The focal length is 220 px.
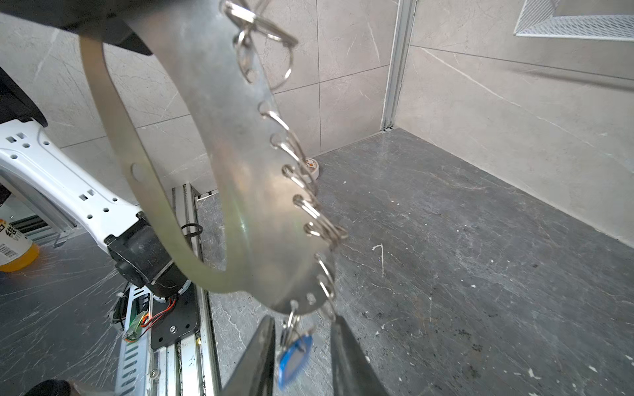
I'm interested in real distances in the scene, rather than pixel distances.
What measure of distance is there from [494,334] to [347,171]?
16.89 inches

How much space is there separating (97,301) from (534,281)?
0.757 meters

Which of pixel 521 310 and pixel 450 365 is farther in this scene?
pixel 521 310

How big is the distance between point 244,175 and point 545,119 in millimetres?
668

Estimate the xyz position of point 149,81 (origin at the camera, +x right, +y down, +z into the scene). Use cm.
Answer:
(-34.5, -24.7, 50.1)

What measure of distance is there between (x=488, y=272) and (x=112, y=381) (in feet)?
1.990

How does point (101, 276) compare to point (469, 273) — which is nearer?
point (469, 273)

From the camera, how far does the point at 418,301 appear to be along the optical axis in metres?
0.358

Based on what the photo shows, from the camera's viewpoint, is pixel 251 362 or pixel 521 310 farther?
pixel 521 310

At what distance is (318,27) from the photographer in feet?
1.923

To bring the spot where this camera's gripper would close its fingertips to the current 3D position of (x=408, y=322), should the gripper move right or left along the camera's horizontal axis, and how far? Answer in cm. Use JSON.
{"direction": "right", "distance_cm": 16.2}

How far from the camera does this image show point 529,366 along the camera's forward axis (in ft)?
0.947

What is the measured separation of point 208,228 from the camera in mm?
518

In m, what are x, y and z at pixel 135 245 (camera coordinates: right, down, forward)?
(-0.233, 0.062, 0.310)

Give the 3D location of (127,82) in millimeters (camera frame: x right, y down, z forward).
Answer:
(-382, -238, 486)

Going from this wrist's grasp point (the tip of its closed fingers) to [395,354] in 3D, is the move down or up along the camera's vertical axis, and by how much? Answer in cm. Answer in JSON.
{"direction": "down", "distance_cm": 15.5}

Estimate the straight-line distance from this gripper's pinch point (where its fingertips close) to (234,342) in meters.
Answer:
0.309

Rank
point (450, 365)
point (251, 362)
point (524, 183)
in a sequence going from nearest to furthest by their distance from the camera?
point (251, 362)
point (450, 365)
point (524, 183)

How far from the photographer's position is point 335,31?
2.008 feet

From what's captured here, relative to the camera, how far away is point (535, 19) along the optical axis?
1.224 ft

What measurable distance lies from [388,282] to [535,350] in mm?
194

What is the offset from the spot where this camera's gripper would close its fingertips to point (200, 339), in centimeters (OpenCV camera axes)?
(-15.8, 15.6, 25.2)

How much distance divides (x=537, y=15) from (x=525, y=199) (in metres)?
0.328

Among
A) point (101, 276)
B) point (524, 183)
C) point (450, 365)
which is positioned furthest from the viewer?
point (524, 183)

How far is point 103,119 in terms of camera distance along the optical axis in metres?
0.100

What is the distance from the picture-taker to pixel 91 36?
92mm

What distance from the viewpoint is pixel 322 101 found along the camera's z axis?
0.703 m
